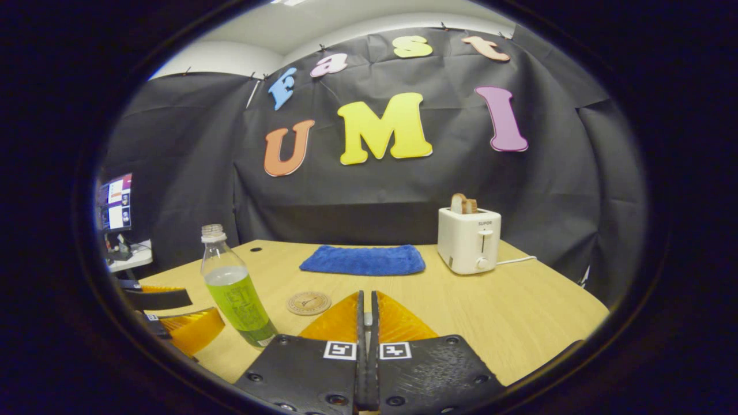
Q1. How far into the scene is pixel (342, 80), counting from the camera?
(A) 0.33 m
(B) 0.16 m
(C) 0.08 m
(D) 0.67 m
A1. (D) 0.67 m

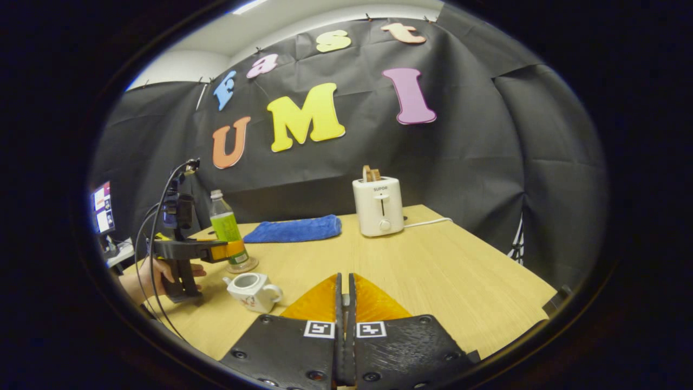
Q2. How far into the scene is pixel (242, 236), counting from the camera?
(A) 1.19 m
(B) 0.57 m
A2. (B) 0.57 m

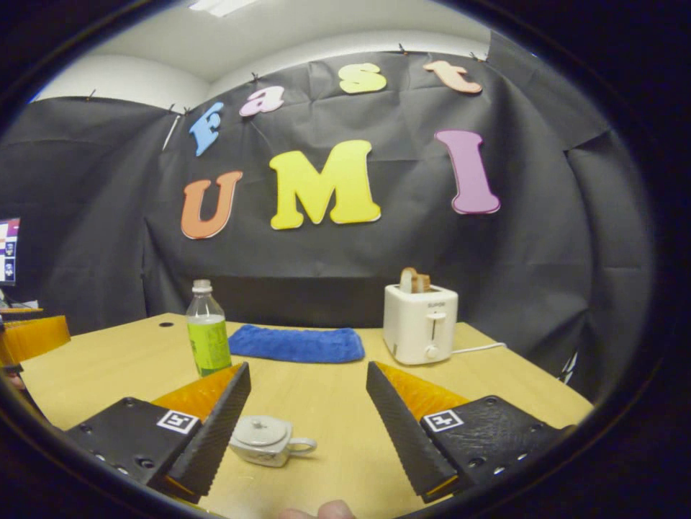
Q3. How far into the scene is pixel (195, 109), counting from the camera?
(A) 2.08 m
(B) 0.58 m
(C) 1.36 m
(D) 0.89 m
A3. (D) 0.89 m

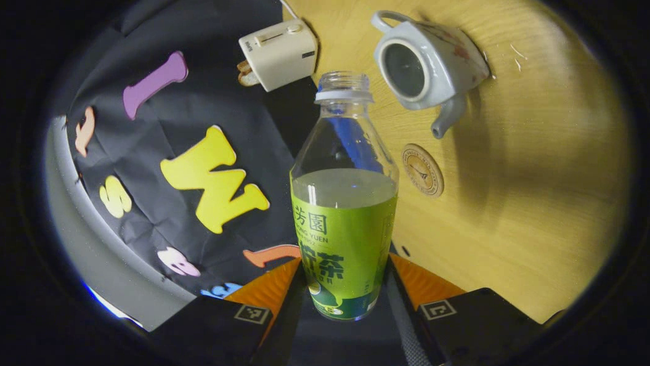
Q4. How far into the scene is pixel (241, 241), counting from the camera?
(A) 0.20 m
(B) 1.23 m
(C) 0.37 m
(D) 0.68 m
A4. (D) 0.68 m

